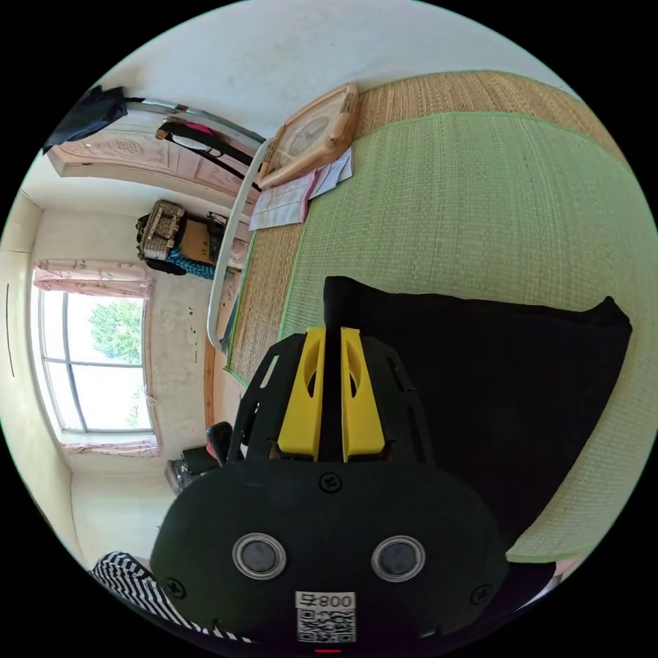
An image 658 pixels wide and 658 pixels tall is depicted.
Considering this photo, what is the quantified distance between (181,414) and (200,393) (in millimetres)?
526

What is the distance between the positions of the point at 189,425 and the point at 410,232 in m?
3.87

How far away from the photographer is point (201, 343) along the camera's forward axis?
2.52m

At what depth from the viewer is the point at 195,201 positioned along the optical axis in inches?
50.91

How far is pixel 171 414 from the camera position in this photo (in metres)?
2.32

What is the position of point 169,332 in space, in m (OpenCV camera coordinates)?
(-2.314, -0.017, 2.175)

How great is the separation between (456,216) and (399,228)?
0.10m

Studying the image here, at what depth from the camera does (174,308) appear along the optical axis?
7.038ft

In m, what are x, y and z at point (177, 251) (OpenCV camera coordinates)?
(-1.589, -0.838, 1.506)

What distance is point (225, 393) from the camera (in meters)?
2.44

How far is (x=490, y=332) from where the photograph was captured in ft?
0.61

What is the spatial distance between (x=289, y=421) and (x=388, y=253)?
31.6cm

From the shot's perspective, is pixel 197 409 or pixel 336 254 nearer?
pixel 336 254

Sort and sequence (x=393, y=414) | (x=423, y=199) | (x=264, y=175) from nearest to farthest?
(x=393, y=414)
(x=423, y=199)
(x=264, y=175)

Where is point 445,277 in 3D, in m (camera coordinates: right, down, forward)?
(0.165, -0.080, 0.245)

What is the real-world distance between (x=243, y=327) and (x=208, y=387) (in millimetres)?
2837

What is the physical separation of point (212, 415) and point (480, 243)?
3.80 meters

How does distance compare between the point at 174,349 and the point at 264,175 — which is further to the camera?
the point at 174,349

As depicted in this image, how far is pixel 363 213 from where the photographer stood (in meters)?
0.34

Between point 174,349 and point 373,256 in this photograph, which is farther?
point 174,349

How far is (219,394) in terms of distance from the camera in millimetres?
2595

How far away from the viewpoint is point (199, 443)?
8.837 feet

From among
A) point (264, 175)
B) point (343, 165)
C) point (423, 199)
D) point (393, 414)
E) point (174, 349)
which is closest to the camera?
point (393, 414)
